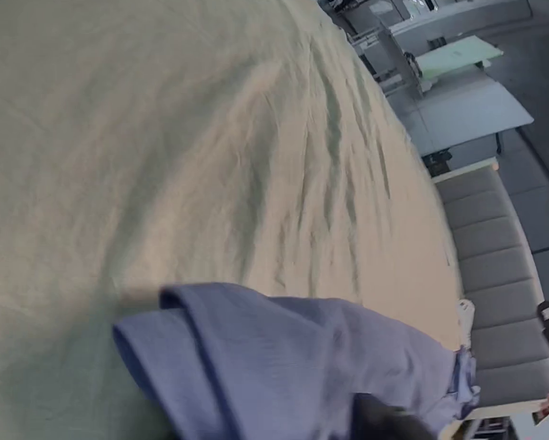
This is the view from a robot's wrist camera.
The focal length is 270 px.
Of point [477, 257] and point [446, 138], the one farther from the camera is point [446, 138].
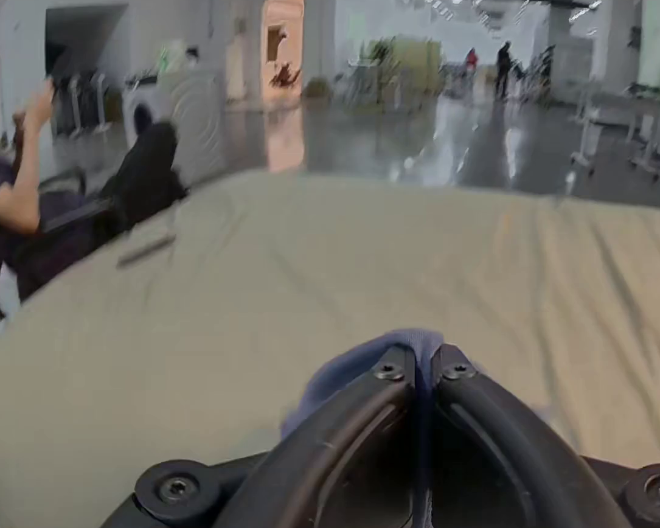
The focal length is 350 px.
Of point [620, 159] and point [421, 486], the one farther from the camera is point [620, 159].
